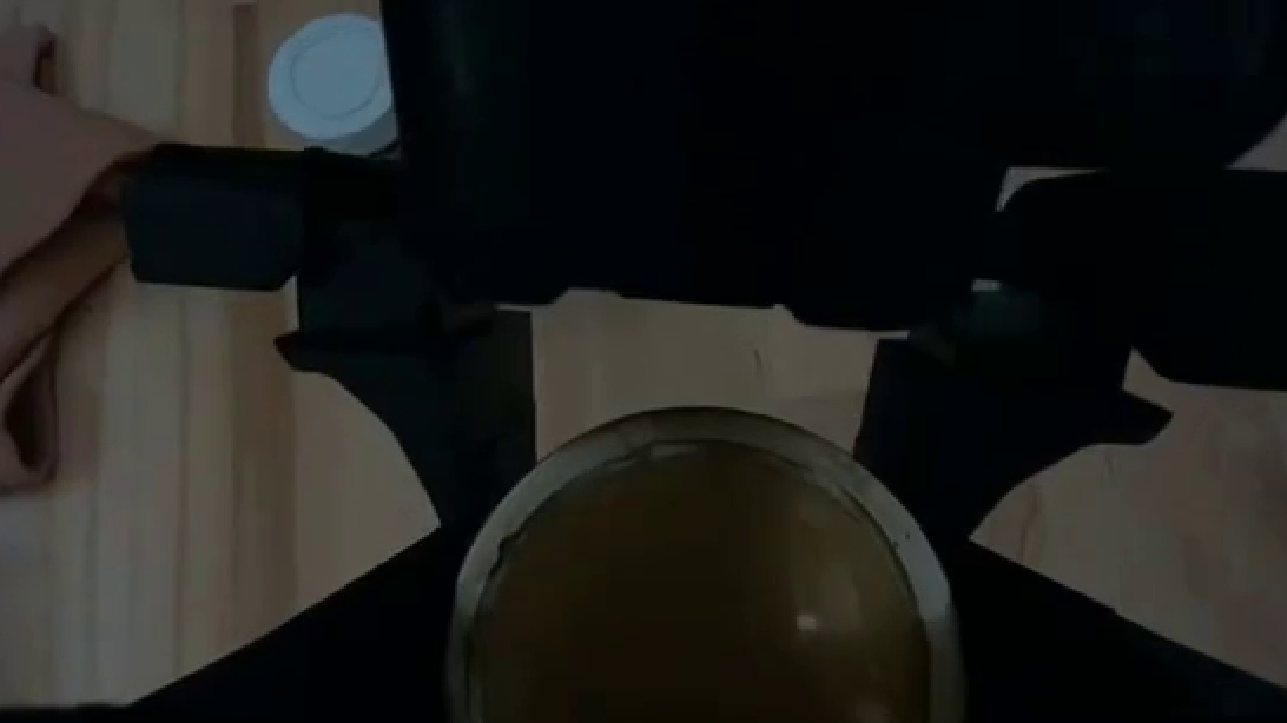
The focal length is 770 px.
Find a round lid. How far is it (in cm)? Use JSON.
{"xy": [708, 672], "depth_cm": 7.9}
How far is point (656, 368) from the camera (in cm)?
31.7
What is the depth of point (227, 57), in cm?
36.9
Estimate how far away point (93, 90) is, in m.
0.372
